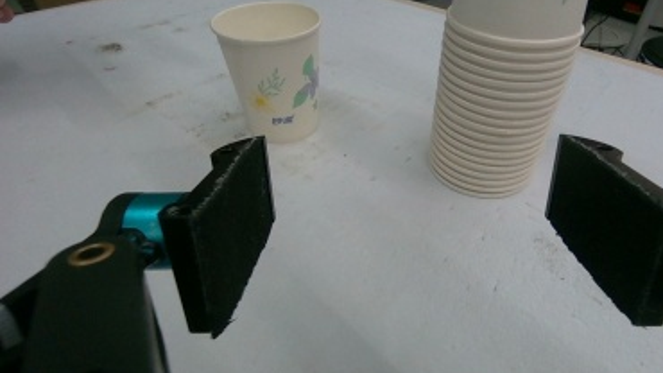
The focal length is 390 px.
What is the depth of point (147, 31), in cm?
44.5
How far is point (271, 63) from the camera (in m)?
0.237
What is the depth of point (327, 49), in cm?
41.7
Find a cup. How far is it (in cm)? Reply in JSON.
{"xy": [269, 26], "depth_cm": 28.1}
